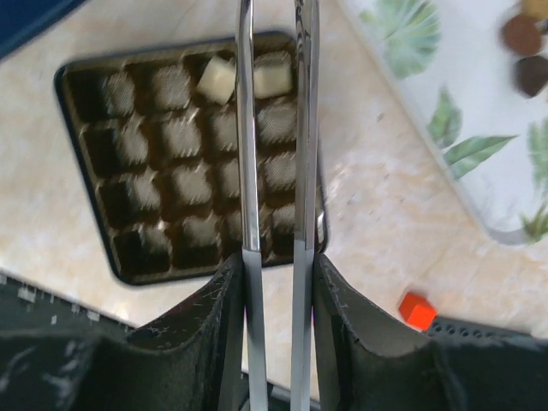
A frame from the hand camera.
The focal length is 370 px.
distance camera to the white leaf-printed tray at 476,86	32.1 cm
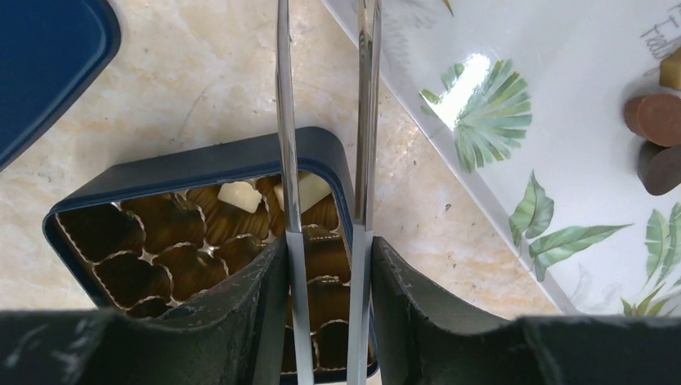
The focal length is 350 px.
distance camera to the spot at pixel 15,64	21.4 cm
